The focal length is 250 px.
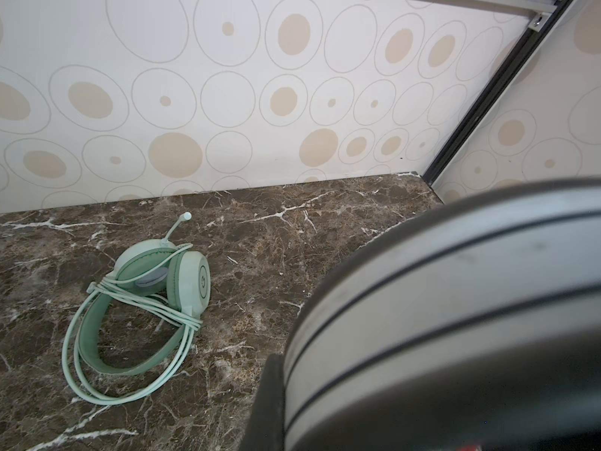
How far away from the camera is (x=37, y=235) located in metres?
0.459

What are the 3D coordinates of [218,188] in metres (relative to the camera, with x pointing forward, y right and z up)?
(0.620, -0.205, 0.087)

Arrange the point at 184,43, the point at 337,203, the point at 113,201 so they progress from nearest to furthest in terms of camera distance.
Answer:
the point at 184,43
the point at 113,201
the point at 337,203

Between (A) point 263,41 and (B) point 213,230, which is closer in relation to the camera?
(A) point 263,41

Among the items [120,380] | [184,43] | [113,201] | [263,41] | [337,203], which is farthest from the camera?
[337,203]

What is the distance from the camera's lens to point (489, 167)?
709 mm

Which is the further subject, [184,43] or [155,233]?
[155,233]

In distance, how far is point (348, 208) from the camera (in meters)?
0.672

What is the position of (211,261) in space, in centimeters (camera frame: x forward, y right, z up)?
(50.2, -18.0, -6.8)

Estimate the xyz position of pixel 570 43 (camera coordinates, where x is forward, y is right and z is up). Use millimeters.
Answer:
(540, 551, 349)

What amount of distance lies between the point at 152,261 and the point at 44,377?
0.675 ft

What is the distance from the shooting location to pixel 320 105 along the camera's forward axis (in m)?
0.553

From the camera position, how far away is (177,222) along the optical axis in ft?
1.670

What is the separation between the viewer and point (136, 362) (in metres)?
0.377

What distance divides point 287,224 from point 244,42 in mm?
342

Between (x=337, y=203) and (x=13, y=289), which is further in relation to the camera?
(x=337, y=203)

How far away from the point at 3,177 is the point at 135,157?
0.715ft

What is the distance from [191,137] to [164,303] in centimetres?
30.5

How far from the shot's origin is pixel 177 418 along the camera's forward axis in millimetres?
351

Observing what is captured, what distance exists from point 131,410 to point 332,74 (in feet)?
2.062

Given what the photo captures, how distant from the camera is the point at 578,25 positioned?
0.527 meters

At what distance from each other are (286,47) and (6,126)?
18.53 inches

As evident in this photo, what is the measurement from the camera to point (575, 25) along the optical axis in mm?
530
